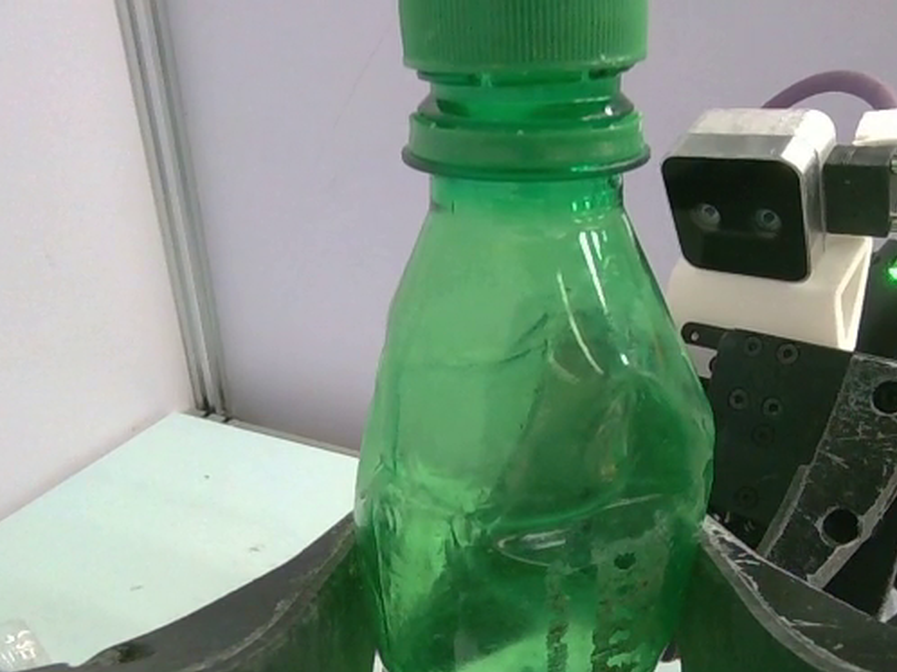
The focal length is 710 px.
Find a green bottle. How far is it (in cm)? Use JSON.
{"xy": [539, 442], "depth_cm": 9.5}
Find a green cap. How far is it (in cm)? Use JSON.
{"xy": [454, 36], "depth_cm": 8.0}
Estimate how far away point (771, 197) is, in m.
0.188
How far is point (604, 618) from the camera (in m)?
0.110
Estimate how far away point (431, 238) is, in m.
0.095
